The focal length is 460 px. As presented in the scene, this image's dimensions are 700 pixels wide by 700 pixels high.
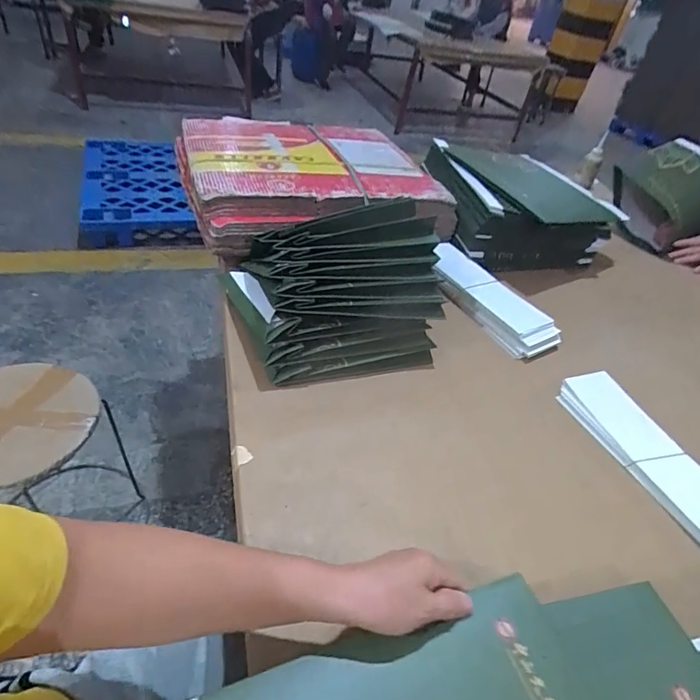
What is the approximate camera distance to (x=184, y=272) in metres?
1.813

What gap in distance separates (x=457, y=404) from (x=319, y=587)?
0.429m

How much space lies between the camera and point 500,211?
0.879m

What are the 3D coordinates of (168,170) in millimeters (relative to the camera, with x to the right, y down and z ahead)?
(-794, -788, 2031)

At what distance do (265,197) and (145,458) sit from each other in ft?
2.810

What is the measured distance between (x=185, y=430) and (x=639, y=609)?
47.09 inches

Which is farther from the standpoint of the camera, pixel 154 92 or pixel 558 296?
pixel 154 92

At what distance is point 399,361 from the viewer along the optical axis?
709 mm

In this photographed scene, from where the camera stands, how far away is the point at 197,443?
52.90 inches

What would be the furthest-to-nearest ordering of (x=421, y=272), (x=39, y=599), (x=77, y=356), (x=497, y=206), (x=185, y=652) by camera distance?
(x=77, y=356) > (x=497, y=206) > (x=421, y=272) > (x=185, y=652) > (x=39, y=599)

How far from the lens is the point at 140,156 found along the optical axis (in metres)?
2.041

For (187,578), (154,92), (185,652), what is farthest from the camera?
(154,92)

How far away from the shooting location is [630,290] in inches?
39.09

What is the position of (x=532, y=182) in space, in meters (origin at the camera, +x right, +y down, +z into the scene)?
(0.395, -0.362, 1.000)

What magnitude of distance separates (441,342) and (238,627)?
495mm

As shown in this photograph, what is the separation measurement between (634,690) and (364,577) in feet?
0.919

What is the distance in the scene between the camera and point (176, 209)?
6.219 feet

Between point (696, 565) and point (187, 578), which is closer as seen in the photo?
point (187, 578)

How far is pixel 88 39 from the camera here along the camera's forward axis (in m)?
2.200

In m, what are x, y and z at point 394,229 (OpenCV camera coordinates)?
(0.069, -0.186, 0.712)

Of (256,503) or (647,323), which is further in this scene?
(647,323)

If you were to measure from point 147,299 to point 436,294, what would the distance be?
52.13 inches

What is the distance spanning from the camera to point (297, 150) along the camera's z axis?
96.7cm
